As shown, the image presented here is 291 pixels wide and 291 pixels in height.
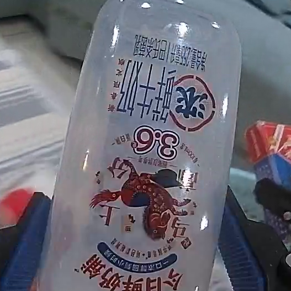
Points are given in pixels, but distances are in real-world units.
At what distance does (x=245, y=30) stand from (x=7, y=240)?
0.918 m

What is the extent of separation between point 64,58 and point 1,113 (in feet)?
2.992

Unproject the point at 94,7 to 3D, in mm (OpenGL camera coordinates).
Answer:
(-165, 452, -1041)

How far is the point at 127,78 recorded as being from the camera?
109 mm

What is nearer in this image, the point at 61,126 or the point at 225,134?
the point at 225,134

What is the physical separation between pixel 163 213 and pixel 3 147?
0.328m

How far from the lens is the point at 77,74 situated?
1220 millimetres

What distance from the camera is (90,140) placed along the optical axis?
102 millimetres

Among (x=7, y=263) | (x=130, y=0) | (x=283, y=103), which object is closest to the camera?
(x=7, y=263)

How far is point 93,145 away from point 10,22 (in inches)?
57.83

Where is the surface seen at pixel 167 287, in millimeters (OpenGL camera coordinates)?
(7, -42, -94)

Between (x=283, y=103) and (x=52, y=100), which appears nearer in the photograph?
(x=52, y=100)

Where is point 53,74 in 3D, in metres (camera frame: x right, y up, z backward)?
(-0.334, 0.255, -1.183)

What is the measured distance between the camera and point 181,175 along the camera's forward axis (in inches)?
3.97

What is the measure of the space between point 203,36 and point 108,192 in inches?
2.53

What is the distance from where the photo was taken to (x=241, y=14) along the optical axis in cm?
95.2

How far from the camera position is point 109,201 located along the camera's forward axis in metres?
0.096

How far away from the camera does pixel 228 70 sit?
0.114m

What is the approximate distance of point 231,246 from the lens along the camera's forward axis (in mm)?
96

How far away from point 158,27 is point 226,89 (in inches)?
1.31

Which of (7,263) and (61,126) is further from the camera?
(61,126)

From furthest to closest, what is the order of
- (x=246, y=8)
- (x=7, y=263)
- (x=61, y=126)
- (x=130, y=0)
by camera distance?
(x=246, y=8) → (x=61, y=126) → (x=130, y=0) → (x=7, y=263)

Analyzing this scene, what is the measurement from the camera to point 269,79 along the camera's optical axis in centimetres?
75.8
